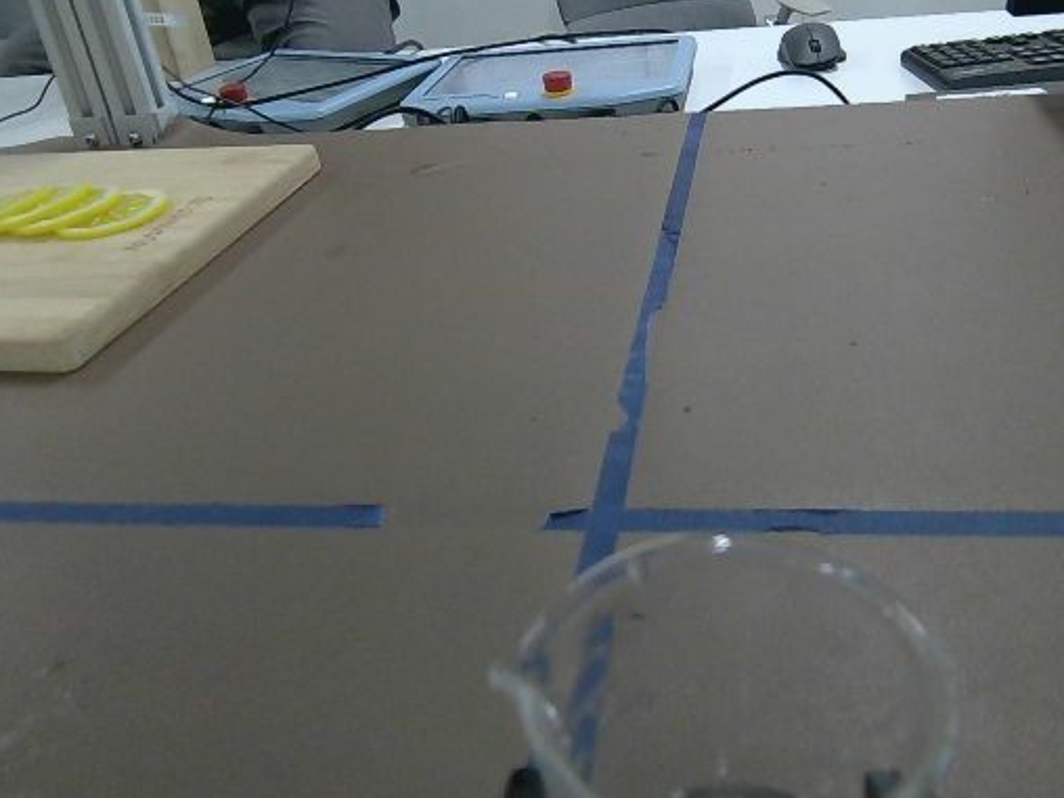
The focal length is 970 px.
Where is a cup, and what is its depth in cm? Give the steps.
Position in the image: (704, 667)
Opposite edges: (497, 666), (949, 666)
Span in pixels = 949 − 497 = 452 px
Physical span ≈ 11.2 cm
Depth = focal length × physical span ÷ span in pixels = 970 × 11.2 ÷ 452 = 24.0 cm
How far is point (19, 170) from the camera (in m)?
0.609
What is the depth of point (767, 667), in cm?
23.6
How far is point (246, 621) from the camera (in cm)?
26.9
